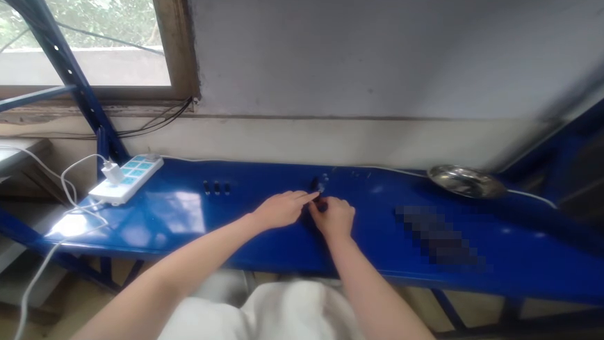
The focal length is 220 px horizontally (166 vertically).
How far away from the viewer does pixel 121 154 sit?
56.2 cm

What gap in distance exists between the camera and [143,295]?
0.572 ft

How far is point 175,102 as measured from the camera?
0.53 meters

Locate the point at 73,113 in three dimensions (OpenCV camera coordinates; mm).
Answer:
(-650, -227, 472)

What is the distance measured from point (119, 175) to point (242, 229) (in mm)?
393

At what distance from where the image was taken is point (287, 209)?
40.2cm

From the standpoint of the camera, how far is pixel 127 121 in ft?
1.70

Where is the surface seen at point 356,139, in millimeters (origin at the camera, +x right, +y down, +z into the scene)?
(142, -112, 714)

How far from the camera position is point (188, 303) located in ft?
1.14

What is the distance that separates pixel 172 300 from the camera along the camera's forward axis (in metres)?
0.21

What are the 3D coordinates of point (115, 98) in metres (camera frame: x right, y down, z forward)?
(-0.497, -0.267, 0.483)

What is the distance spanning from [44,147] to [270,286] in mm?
885

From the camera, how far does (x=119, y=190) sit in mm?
421

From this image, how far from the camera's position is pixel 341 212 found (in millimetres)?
466
